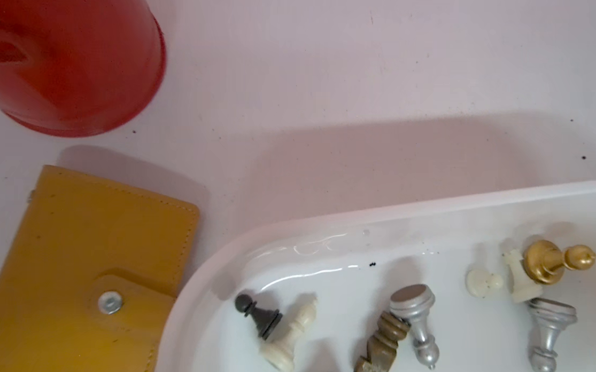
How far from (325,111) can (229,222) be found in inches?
3.39

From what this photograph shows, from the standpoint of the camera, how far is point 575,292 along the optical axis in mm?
198

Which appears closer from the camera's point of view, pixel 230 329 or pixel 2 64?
pixel 2 64

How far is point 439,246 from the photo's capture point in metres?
0.199

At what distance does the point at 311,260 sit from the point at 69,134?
14.4cm

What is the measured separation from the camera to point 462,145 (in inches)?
8.90

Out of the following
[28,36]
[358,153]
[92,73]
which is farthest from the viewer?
[358,153]

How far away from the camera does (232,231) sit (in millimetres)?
206

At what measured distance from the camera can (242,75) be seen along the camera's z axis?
0.233 m

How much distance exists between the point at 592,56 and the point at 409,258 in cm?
21.2

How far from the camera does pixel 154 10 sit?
242 millimetres

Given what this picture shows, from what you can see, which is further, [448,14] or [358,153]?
[448,14]

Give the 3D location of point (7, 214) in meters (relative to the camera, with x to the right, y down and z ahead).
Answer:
(-0.145, 0.015, 0.205)

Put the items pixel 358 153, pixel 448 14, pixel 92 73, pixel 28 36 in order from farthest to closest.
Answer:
pixel 448 14
pixel 358 153
pixel 92 73
pixel 28 36

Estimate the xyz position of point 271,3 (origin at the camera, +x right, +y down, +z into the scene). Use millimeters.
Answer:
(-15, -110, 248)

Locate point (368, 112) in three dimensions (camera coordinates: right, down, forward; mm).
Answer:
(46, -43, 230)

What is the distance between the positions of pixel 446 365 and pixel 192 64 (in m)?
0.223

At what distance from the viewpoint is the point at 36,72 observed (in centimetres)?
16.6

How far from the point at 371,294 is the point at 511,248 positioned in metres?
0.091

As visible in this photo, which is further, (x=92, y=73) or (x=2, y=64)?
(x=92, y=73)

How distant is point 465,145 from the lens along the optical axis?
0.226m

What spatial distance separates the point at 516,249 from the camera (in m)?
0.200

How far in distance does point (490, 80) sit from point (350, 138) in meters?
0.110
